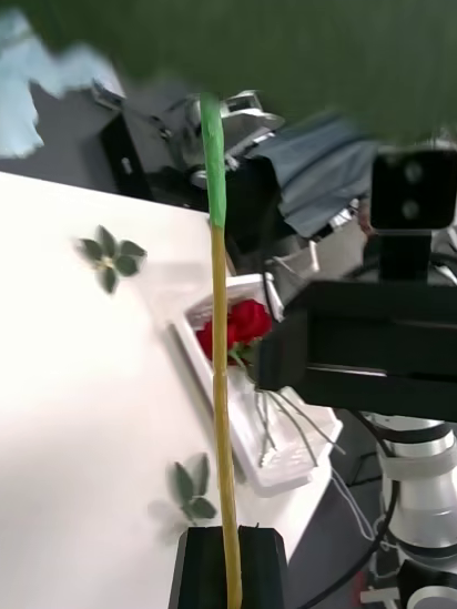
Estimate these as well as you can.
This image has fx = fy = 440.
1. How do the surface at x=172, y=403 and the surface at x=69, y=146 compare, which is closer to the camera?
surface at x=172, y=403
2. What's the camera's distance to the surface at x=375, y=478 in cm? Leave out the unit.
326.0
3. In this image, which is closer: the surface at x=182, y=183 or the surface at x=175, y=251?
surface at x=175, y=251
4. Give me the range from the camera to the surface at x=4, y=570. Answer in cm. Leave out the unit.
38.1
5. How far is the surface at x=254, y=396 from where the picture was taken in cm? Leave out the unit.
87.9
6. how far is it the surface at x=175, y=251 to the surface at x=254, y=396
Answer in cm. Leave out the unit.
33.7
